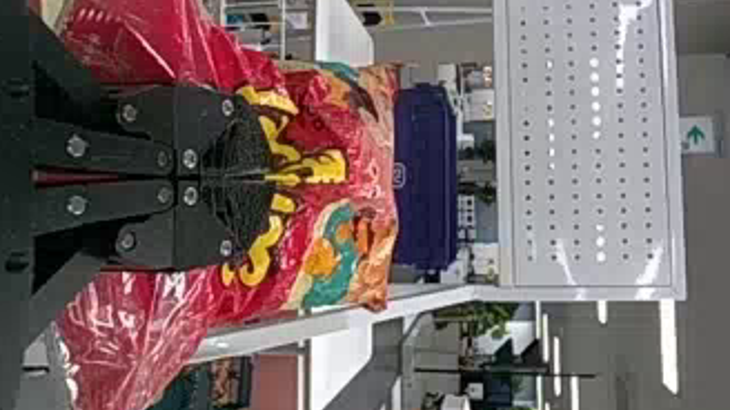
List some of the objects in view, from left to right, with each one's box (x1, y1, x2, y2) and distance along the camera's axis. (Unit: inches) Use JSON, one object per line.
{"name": "dark blue plastic bin", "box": [394, 85, 458, 270], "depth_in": 54.9}
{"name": "green potted plant", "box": [436, 301, 519, 339], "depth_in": 328.7}
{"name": "green exit sign", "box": [681, 116, 721, 156], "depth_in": 117.7}

